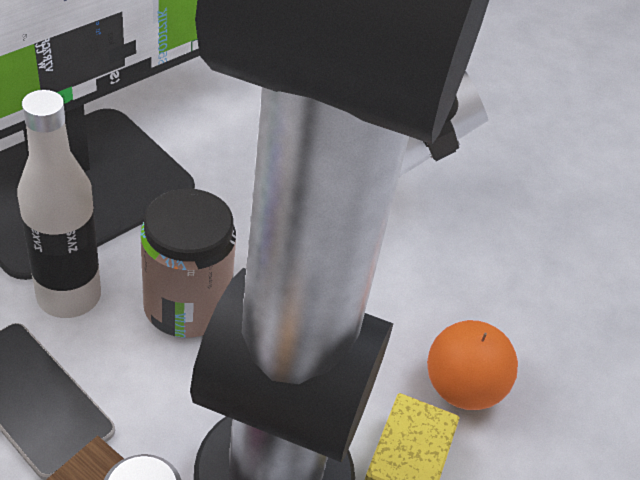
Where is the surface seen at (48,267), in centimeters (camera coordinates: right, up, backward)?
(-23.6, -2.4, -78.3)

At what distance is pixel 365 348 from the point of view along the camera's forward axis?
565mm

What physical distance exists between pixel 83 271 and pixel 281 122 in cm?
43.6

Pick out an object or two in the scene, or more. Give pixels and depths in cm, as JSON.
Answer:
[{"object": "jar", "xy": [186, 259], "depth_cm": 75.4}]

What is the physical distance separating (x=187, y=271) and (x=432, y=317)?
0.261m

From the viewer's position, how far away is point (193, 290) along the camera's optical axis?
0.780m

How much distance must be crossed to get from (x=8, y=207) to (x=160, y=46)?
22.2cm

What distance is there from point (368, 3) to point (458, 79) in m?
0.081

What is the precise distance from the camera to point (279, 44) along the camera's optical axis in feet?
1.204

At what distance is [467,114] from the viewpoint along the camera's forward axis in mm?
867

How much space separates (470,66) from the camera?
46.43 inches

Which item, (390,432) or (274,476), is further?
(390,432)

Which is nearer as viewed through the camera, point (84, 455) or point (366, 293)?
point (366, 293)

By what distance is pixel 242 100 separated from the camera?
1.077 meters

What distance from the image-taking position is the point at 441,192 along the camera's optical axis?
101.1cm

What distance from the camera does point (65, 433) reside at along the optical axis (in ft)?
2.453

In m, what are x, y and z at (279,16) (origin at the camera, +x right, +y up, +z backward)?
(-0.016, 0.089, -0.361)

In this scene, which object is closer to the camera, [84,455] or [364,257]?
[364,257]
